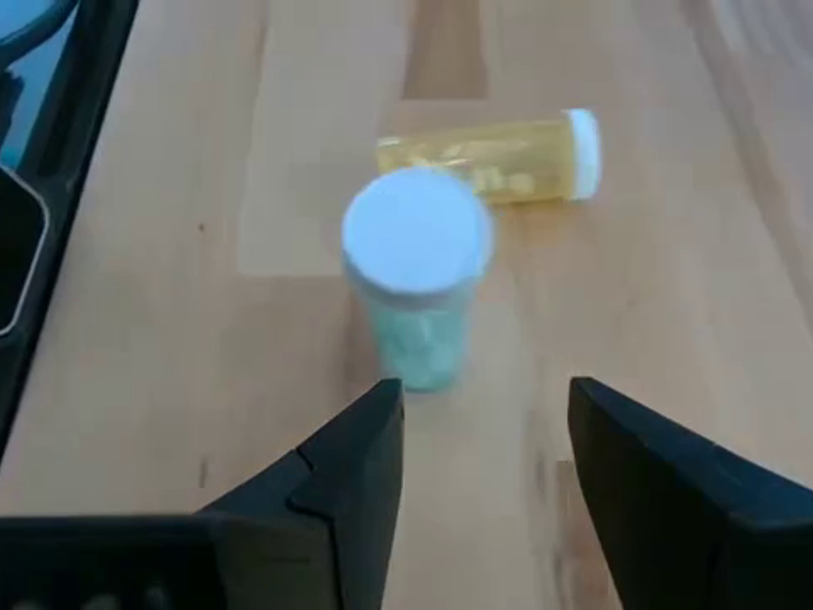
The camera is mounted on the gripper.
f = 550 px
1. Estimate the camera's range to the pale blue-green medicine bottle at [419, 221]. Give it in centimeters. Return JSON.
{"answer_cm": 9.7}
2. Operator question: is the pale blue-green medicine bottle at [419, 221] on the right of the gripper? Return JSON.
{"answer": false}
